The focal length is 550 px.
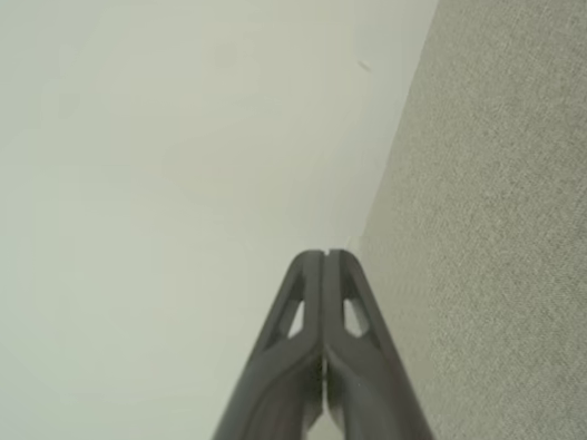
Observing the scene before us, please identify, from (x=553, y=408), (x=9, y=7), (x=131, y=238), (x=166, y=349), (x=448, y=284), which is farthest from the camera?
(x=166, y=349)

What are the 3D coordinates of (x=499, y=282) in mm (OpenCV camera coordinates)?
(86, 26, 222)

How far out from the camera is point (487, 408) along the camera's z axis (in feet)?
0.721

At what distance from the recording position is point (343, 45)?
53.8cm

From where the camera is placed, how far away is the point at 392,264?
1.190ft

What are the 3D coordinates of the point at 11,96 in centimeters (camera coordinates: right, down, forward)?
(-26.8, -11.9, 54.2)

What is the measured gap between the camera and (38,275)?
64.6cm

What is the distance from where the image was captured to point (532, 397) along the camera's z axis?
192 millimetres

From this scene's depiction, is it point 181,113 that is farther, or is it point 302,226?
point 302,226

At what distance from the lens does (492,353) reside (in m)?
0.221

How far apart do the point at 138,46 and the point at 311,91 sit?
17.1cm

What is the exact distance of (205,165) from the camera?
59.9 centimetres

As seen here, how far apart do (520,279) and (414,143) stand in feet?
0.558

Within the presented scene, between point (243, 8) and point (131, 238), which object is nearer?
point (243, 8)

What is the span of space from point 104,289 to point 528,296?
1.850 feet

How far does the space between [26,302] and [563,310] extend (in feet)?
2.068

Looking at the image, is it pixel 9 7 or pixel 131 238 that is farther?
pixel 131 238

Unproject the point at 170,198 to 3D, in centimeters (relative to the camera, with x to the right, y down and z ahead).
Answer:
(-13.3, -2.3, 61.7)

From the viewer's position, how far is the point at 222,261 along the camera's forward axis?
26.25 inches

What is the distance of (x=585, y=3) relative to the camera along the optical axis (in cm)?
18.9

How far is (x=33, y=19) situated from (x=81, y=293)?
0.312 m

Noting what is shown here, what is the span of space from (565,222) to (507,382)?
0.068 m

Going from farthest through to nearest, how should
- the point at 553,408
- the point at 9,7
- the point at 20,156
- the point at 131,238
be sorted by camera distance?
the point at 131,238
the point at 20,156
the point at 9,7
the point at 553,408
